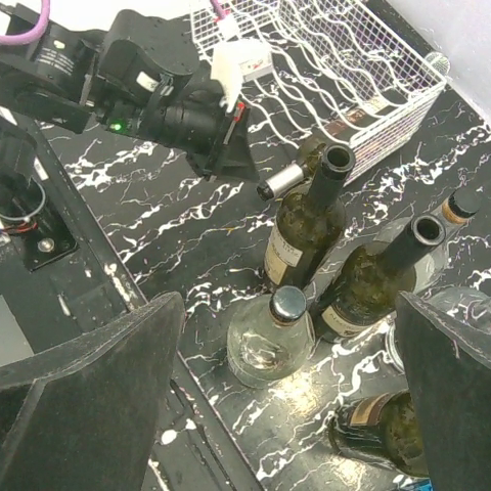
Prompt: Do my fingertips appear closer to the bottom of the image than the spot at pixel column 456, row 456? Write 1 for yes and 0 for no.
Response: 0

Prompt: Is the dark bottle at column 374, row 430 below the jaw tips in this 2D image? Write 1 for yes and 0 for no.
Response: 1

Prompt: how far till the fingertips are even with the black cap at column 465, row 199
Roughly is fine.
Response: around 197 mm

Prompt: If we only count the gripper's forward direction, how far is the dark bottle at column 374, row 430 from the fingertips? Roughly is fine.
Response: around 30 mm

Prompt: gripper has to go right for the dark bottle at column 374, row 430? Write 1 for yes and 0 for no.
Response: 1

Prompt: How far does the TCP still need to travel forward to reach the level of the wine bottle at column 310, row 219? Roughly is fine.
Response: around 193 mm

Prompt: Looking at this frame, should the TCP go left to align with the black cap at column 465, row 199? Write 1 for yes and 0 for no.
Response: 0

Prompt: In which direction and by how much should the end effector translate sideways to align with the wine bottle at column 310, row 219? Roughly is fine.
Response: right by 19 mm

